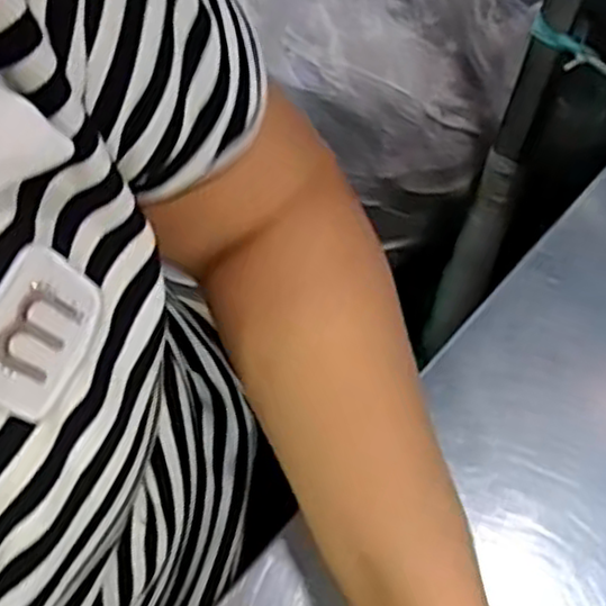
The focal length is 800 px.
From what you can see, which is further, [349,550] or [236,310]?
[236,310]

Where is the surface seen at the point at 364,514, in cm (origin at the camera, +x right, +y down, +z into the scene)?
(2.3, 7.7, 30.0)

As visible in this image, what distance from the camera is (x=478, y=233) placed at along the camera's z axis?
33.80 inches

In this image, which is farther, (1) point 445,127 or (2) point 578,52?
(1) point 445,127

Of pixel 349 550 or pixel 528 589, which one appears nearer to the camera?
pixel 349 550

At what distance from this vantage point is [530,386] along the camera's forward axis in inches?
16.63

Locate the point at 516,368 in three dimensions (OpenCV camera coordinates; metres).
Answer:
(0.114, 0.034, 0.426)

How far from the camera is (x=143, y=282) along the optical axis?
24.4 cm

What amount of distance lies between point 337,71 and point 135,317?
20.82 inches

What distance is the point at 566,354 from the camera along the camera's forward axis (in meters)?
0.43

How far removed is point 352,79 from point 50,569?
0.57 m

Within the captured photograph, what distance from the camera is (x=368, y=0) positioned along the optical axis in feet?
2.26

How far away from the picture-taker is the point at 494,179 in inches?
30.76

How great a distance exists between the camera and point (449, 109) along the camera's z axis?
2.407ft

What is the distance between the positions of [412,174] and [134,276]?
1.938 feet

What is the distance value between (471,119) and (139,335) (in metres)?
0.56

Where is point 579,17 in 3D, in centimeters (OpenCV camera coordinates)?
(20.4, -21.0, 56.6)

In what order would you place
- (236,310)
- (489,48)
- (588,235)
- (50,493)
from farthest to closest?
(489,48) > (588,235) > (236,310) > (50,493)

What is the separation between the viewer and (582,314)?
441 millimetres

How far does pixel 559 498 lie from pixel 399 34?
1.495 feet

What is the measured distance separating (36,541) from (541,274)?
32.3 centimetres

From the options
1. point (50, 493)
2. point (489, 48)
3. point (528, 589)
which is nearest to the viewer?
point (50, 493)

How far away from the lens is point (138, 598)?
34.2 centimetres
